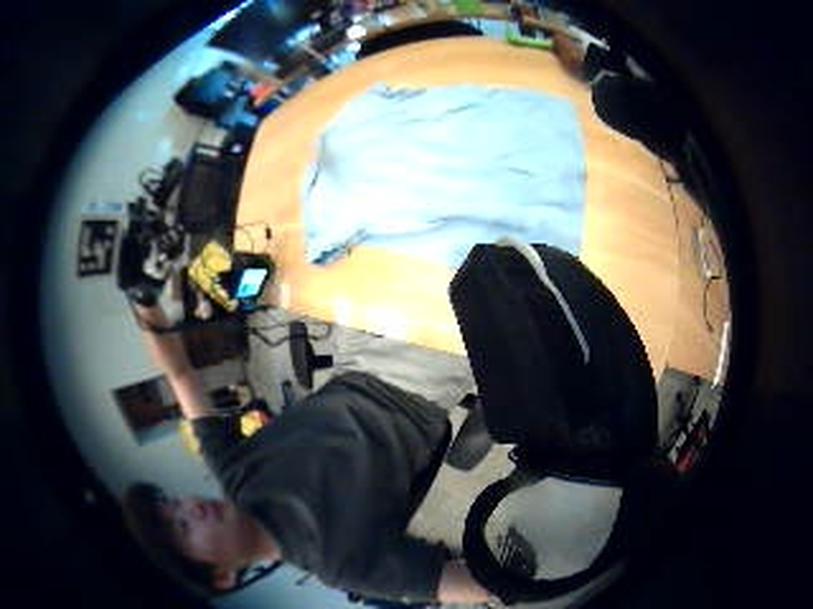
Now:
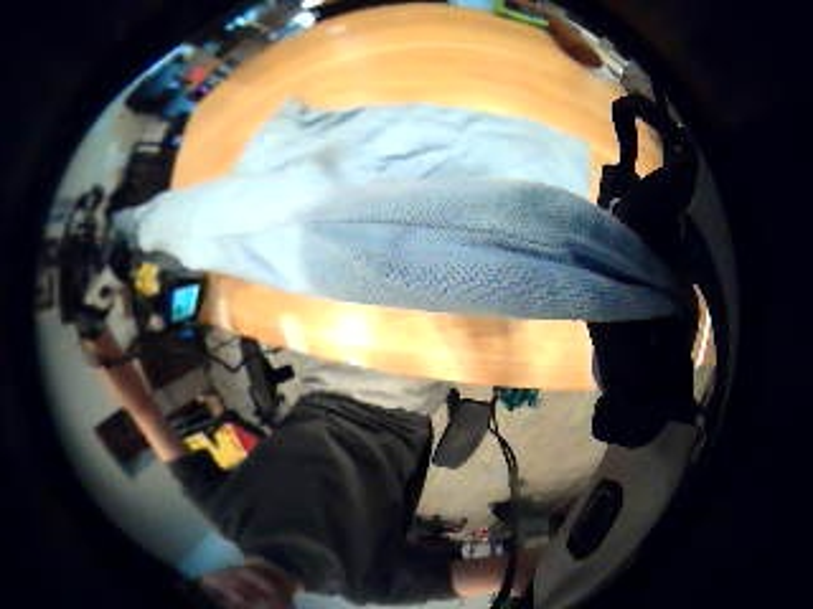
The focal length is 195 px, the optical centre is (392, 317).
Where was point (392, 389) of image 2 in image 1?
[417, 375]
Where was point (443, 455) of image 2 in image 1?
[456, 455]
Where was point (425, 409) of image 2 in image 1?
[445, 400]
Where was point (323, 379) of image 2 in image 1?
[358, 361]
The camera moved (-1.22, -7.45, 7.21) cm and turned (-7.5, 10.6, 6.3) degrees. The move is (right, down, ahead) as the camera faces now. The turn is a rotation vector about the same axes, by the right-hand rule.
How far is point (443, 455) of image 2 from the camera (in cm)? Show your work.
In image 1: (456, 455)
Lens distortion: too large to triangulate
Depth ≈ 42.3 cm
